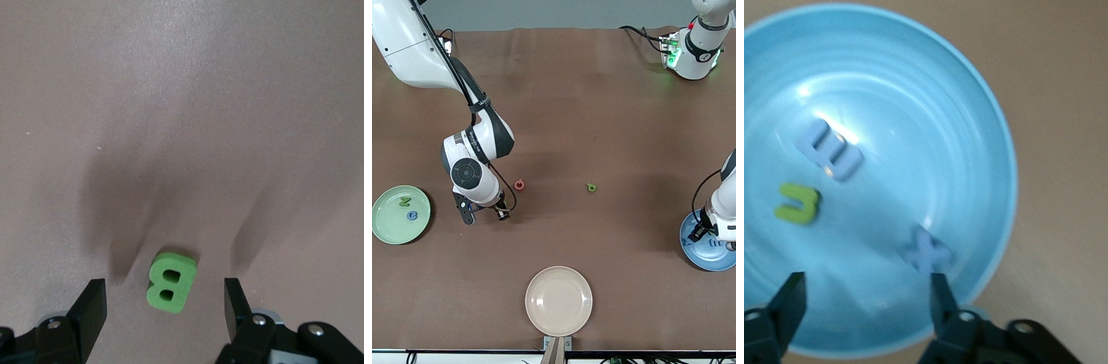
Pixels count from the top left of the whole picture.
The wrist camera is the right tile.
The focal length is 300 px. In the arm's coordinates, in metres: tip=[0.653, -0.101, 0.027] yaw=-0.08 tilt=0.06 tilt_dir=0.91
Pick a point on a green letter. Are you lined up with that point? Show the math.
Green letter: at (809, 206)
Where the gripper would land: (868, 282)
Offset right in the picture ≈ -0.034 m
Offset up in the picture ≈ 0.049 m
Picture right, in the arm's axes = (cos(yaw), sin(yaw)) = (cos(-0.08), sin(-0.08)) = (0.997, -0.080)
Picture up, in the arm's axes = (-sin(yaw), cos(yaw)) = (0.080, 0.997)
Move = offset right × picture right + offset up × picture up = -0.034 × (0.997, -0.080) + 0.049 × (0.080, 0.997) = (-0.030, 0.052) m
New position = tip + move = (0.653, -0.101) + (-0.030, 0.052) = (0.623, -0.049) m
Length of the move = √((-0.030)² + 0.052²) = 0.060 m
Lined up (within 0.02 m)? 0.060 ≥ 0.02, so no
